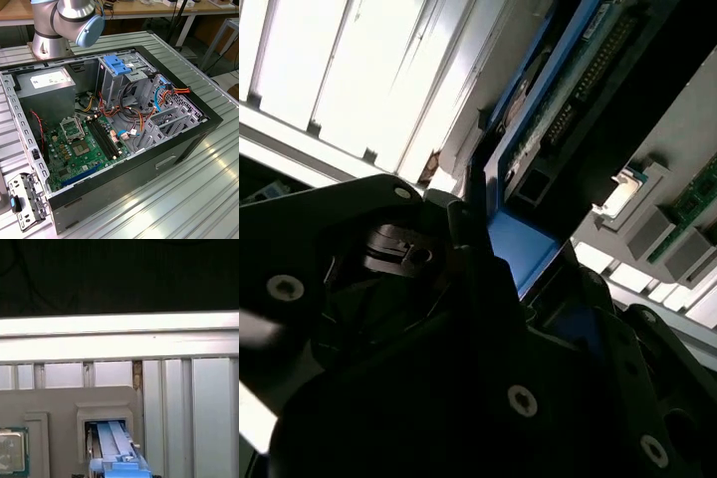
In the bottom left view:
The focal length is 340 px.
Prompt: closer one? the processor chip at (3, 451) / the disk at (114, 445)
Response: disk

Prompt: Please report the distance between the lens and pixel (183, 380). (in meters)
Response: 0.279

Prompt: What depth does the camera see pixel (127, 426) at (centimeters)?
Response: 23.6

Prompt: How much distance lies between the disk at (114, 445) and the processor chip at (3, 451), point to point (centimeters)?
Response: 11.2

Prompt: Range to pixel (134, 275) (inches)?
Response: 43.9

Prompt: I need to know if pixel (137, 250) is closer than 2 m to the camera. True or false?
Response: true

